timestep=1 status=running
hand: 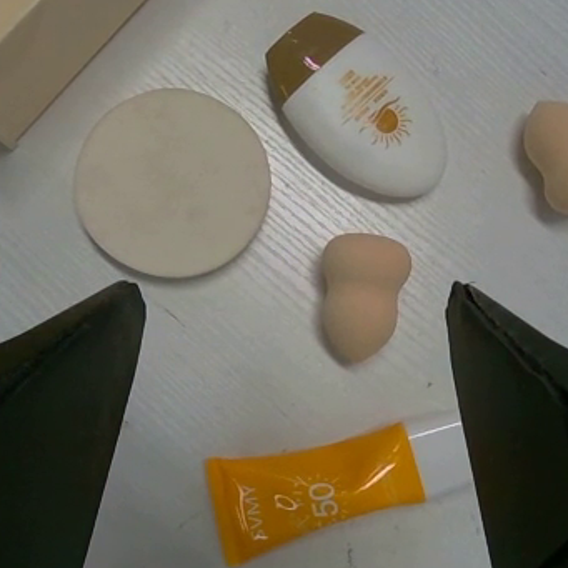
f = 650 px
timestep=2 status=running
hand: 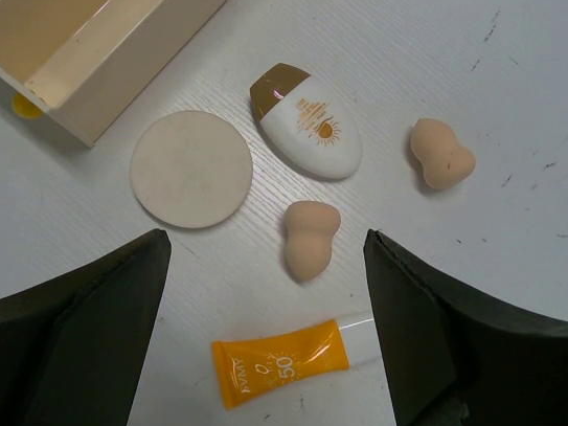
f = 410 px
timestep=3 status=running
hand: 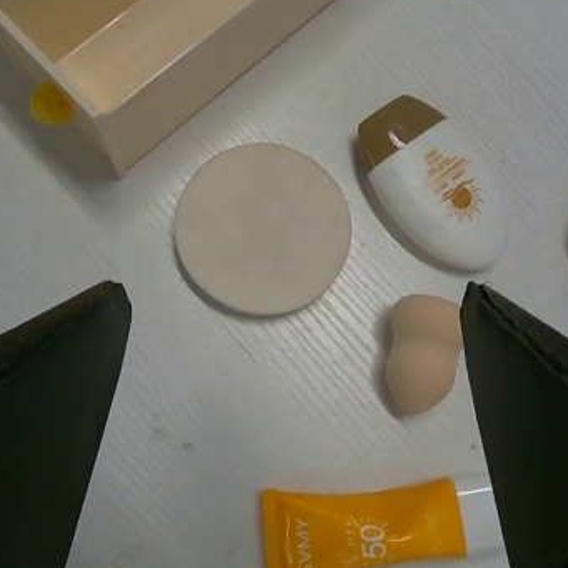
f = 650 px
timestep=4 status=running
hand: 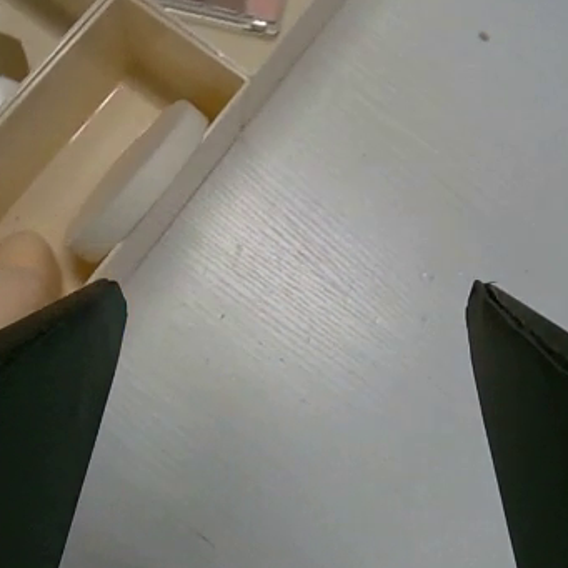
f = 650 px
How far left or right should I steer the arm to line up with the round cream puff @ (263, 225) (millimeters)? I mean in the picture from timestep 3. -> Left 23 millimetres.
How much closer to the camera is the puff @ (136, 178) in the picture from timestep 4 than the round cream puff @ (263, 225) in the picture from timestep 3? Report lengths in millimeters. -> 67 millimetres.
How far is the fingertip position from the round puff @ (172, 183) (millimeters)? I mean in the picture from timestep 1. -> Roughly 164 millimetres.
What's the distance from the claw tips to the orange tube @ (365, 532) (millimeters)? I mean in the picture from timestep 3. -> Roughly 178 millimetres.
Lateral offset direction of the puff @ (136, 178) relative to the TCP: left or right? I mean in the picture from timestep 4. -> Left.
